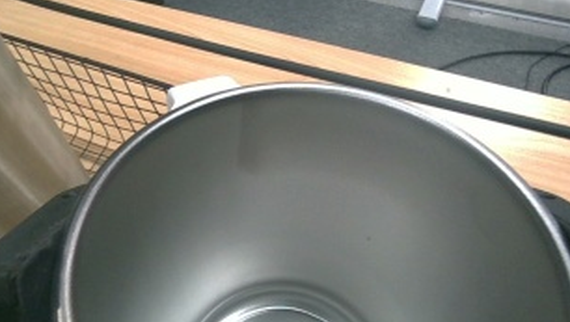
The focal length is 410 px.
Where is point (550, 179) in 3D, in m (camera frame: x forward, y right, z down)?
(0.260, 0.165, 0.012)

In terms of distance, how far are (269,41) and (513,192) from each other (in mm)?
299

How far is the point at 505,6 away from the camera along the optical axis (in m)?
1.515

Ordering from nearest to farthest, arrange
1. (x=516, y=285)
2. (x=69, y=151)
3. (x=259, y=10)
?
1. (x=516, y=285)
2. (x=69, y=151)
3. (x=259, y=10)

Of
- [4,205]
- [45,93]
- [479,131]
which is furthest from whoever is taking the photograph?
[45,93]

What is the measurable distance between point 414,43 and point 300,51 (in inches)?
45.70

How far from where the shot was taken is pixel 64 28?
0.361m

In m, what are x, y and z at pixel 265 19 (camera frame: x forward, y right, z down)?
(1.465, -0.072, -0.506)

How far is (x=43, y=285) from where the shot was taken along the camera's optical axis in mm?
61

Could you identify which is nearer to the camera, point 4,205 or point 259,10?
point 4,205

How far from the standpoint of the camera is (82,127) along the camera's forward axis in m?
0.285

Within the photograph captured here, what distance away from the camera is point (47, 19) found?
14.61 inches

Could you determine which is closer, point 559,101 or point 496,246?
point 496,246

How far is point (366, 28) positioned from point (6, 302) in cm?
149.4

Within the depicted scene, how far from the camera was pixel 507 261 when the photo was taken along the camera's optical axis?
78 millimetres

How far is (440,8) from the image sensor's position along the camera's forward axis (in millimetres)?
1436

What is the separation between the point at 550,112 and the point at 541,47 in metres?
1.303

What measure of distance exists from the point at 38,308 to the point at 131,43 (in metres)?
0.327

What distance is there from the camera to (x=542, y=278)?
71 mm

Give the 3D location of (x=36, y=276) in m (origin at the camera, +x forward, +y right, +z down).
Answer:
(0.059, -0.038, 0.018)

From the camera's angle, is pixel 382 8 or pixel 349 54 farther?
pixel 382 8

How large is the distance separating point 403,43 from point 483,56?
25.4cm

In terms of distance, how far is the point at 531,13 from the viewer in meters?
1.489
